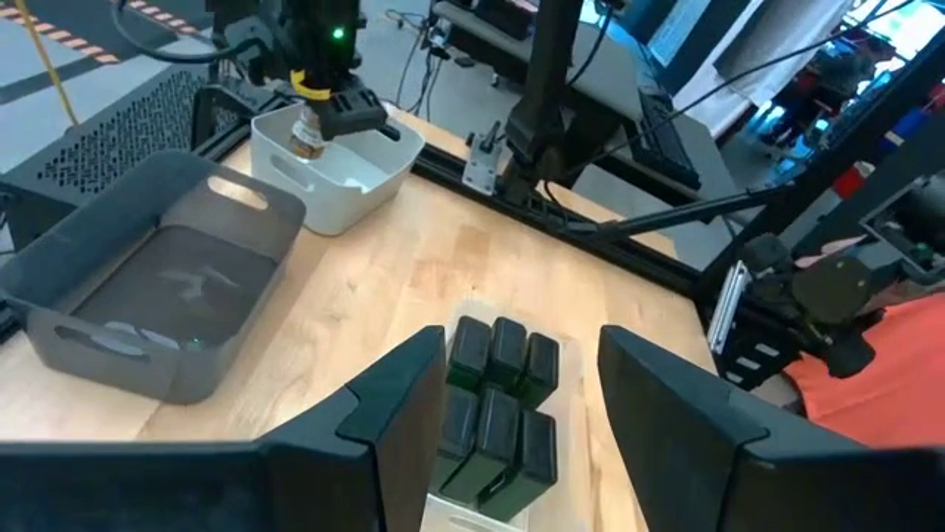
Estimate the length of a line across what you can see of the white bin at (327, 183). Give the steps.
True span ≈ 17.4 cm
Opposite edges: (251, 159), (400, 182)
Span in pixels = √((400 − 251)² + (182 − 159)²) = 151 px
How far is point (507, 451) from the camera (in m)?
0.35
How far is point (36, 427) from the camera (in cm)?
31.0
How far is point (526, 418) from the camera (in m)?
0.38
